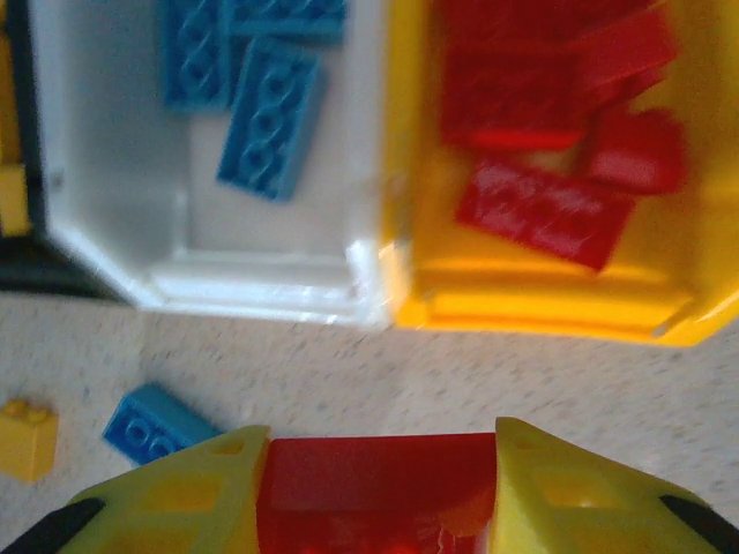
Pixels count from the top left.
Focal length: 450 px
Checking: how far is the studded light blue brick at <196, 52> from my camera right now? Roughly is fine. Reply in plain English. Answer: From where the picture was taken, the studded light blue brick at <196, 52> is about 20cm away.
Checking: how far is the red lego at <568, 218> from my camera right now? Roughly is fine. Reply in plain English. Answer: From where the picture was taken, the red lego at <568, 218> is about 18cm away.
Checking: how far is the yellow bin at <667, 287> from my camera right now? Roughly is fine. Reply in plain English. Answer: From where the picture was taken, the yellow bin at <667, 287> is about 17cm away.
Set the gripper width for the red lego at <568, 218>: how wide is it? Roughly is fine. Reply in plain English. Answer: To fit around the red lego at <568, 218>, the fingers should spread 3cm.
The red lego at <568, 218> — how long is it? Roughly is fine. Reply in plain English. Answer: The longest side of the red lego at <568, 218> is approximately 6cm.
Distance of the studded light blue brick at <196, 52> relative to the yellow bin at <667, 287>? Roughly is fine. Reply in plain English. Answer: distance from the yellow bin at <667, 287> to the studded light blue brick at <196, 52> is roughly 22cm
